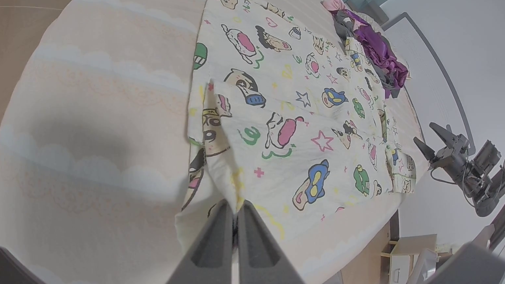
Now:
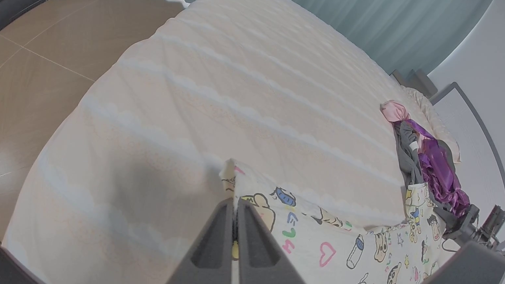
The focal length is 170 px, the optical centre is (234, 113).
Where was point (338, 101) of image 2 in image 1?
out of view
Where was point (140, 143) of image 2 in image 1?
out of view
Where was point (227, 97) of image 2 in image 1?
out of view
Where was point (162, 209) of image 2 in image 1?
out of view
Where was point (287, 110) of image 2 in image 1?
out of view
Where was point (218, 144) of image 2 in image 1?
out of view
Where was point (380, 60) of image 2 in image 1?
out of view
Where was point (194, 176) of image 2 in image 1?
out of view
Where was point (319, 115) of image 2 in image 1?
out of view
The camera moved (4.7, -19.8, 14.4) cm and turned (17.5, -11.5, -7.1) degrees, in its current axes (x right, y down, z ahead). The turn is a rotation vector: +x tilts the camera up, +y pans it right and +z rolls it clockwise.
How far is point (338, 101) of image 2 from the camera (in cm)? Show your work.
Match in image 1: out of view, so can't triangulate
Depth by eye ≈ 31.7 cm
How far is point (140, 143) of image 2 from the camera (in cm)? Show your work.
Match in image 1: out of view, so can't triangulate
Depth by eye ≈ 13.4 cm
